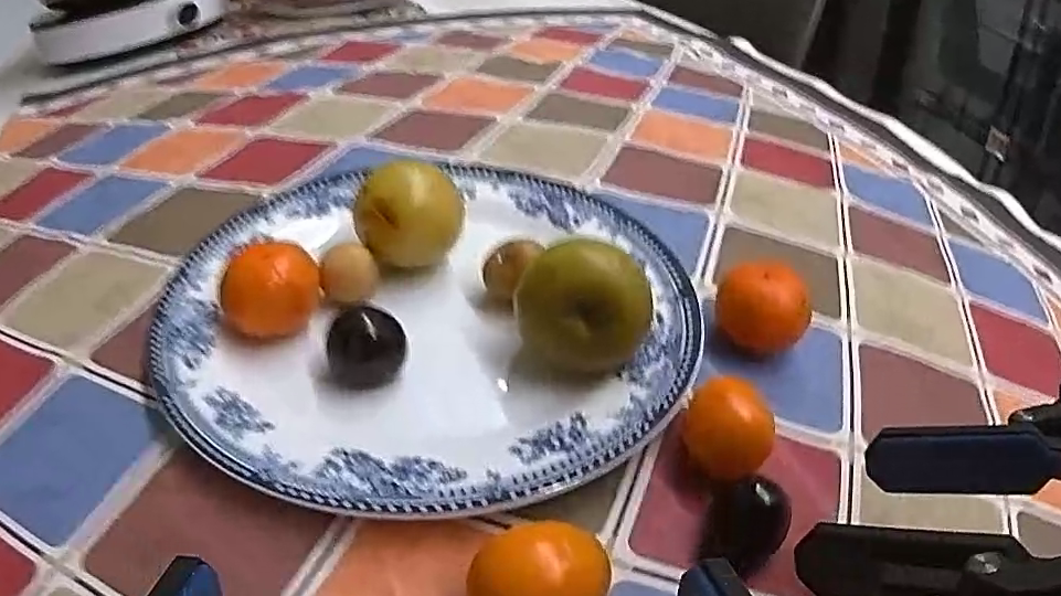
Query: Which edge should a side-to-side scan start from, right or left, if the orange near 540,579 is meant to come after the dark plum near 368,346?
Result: Left
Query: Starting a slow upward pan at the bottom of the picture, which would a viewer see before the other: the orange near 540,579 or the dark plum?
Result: The orange
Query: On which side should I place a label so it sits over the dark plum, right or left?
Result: Left
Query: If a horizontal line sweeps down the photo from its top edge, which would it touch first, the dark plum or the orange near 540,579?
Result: The dark plum
